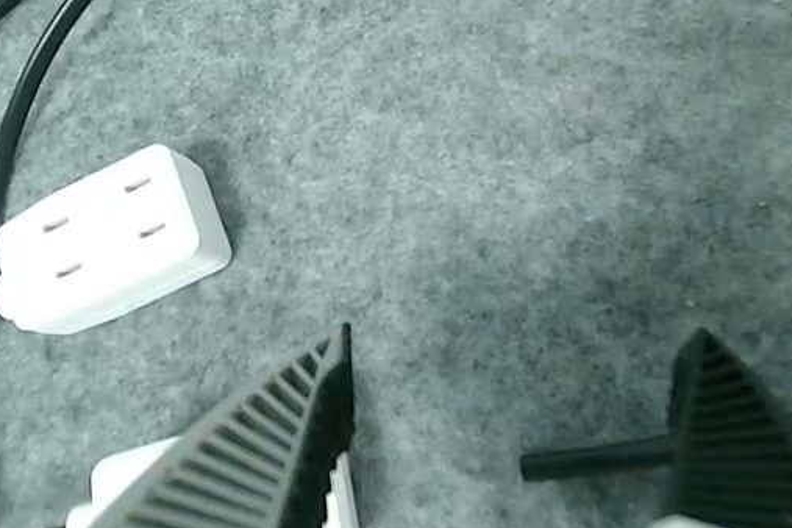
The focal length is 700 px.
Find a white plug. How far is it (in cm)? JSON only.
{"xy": [132, 233], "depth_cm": 16.0}
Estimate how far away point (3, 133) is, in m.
0.193
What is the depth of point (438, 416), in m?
0.155
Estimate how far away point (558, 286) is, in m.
0.156
